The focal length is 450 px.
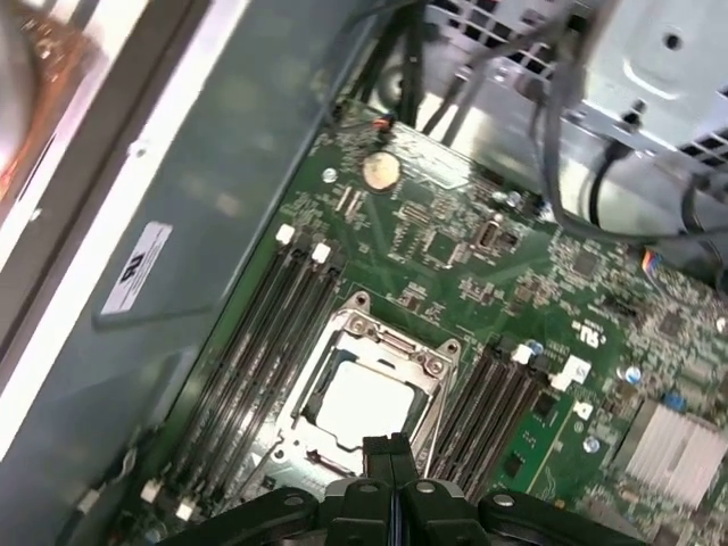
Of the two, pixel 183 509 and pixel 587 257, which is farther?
pixel 587 257

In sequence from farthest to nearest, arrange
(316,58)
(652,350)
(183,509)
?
(652,350) > (183,509) > (316,58)

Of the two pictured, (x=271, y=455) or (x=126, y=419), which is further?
(x=271, y=455)

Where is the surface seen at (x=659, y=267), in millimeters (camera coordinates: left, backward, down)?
(-164, -247, -5)

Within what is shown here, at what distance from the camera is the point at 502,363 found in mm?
239

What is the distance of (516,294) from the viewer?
0.801 ft

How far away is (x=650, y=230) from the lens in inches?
10.21

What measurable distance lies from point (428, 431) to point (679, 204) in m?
0.196

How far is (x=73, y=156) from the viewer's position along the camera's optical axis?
93 millimetres

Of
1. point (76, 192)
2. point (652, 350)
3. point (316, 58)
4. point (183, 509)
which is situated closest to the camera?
point (76, 192)

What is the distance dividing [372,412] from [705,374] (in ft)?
0.607

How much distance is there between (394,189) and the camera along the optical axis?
0.806 feet

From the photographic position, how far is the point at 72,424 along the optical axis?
0.143 meters

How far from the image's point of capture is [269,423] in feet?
0.792

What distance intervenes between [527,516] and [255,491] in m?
0.179

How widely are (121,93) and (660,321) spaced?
27.0 cm

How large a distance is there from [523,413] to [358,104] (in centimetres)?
18.7

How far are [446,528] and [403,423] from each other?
0.152 meters

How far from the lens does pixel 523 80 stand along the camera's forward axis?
258 millimetres

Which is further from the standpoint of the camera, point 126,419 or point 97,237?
point 126,419

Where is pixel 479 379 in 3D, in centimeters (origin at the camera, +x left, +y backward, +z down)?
(-6.3, -24.0, 5.4)

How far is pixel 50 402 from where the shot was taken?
12.1 centimetres

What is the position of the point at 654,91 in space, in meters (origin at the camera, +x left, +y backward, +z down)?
(-0.108, -0.165, -0.069)
